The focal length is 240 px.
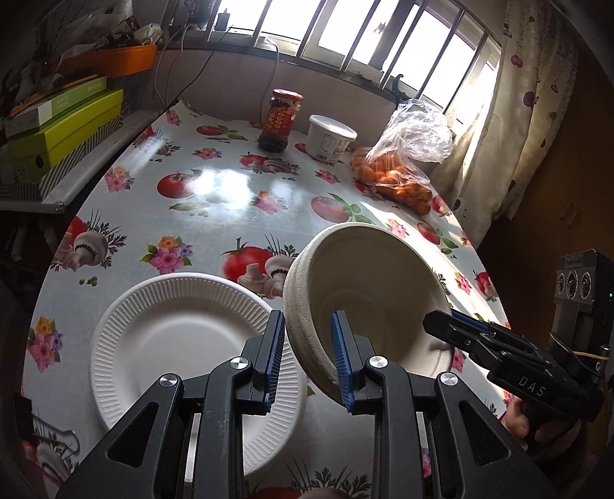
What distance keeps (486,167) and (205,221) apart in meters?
0.77

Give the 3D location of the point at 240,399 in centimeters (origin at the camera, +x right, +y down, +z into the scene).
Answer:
(-2.1, 4.6, 6.5)

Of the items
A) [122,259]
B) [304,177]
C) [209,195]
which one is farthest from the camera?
[304,177]

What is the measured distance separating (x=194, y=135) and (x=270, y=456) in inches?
21.81

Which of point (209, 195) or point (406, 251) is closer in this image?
point (406, 251)

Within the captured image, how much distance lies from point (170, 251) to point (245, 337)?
132 mm

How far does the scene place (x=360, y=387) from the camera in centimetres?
7.1

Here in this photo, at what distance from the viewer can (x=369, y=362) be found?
78 millimetres

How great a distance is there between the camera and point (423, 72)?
56.3 cm

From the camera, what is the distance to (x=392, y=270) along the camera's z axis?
18.4cm

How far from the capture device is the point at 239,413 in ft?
0.21

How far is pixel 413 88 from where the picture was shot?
0.62m

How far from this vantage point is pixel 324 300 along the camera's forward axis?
16.8 centimetres

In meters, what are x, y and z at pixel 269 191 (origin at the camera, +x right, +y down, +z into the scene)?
(-0.056, -0.106, 0.364)

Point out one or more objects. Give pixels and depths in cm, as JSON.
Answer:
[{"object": "white tub", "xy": [330, 138], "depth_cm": 47.1}, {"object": "red-lidded jar", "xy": [279, 119], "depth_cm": 41.7}, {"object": "white ribbed paper plate", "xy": [180, 338], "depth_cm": 17.3}]

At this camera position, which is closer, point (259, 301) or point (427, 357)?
point (427, 357)

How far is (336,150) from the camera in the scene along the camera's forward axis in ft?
1.64
